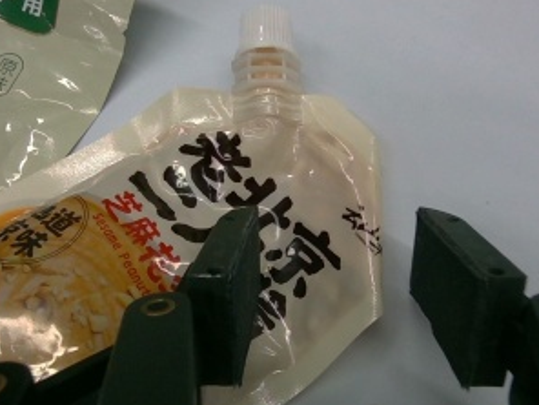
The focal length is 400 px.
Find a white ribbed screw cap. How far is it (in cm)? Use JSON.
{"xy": [264, 24], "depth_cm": 14.2}
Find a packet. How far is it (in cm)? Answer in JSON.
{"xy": [86, 239], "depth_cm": 9.8}
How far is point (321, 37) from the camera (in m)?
0.152
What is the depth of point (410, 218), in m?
0.121
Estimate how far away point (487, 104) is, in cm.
14.0
